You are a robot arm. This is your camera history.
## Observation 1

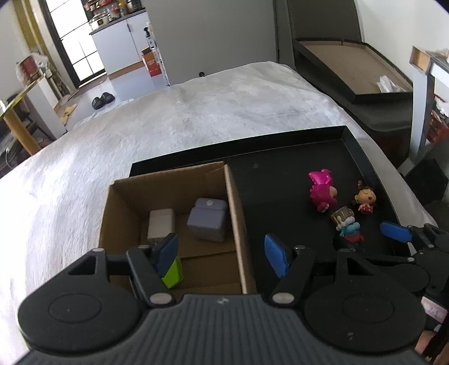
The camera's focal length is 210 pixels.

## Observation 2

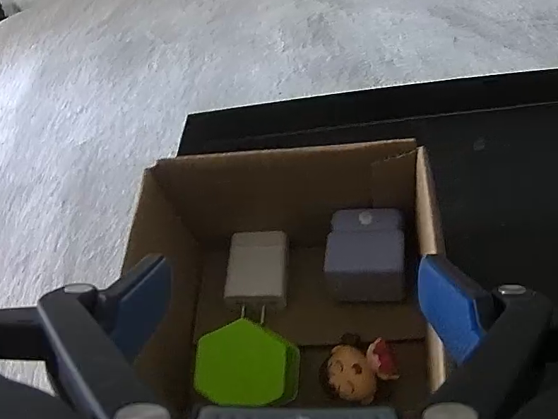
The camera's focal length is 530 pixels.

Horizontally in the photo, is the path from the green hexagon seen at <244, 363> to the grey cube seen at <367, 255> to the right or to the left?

right

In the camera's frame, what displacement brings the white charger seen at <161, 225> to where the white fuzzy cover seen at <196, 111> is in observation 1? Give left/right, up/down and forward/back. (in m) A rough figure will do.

0.02 right, 0.24 up and 0.22 forward

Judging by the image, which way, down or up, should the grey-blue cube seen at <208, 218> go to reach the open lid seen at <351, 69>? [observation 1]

up

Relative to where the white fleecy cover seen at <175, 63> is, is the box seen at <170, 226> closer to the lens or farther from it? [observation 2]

closer

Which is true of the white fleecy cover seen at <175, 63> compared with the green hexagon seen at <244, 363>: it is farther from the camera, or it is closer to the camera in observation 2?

farther

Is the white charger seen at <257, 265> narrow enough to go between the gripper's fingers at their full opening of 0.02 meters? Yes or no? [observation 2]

No.

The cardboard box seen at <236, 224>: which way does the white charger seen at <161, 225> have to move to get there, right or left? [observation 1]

right

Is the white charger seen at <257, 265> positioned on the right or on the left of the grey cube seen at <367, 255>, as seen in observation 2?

left

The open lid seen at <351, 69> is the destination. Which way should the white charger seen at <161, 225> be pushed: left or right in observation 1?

right

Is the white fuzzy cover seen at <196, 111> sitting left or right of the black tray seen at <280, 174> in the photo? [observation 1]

left

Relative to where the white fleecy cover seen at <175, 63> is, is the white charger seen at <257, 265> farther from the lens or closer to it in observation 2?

closer

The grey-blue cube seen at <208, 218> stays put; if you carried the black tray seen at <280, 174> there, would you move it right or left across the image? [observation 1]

left

